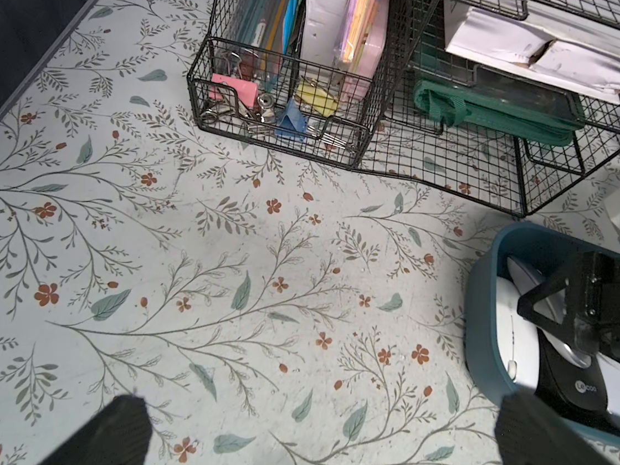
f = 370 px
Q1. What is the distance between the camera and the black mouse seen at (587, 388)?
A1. 33.7cm

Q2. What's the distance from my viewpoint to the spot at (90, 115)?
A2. 39.5cm

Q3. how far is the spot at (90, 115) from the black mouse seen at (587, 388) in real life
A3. 54.4cm

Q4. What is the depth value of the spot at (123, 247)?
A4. 34.7cm

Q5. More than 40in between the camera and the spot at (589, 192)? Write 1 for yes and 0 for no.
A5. 0

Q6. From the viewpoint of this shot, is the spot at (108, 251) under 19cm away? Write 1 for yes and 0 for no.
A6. 0

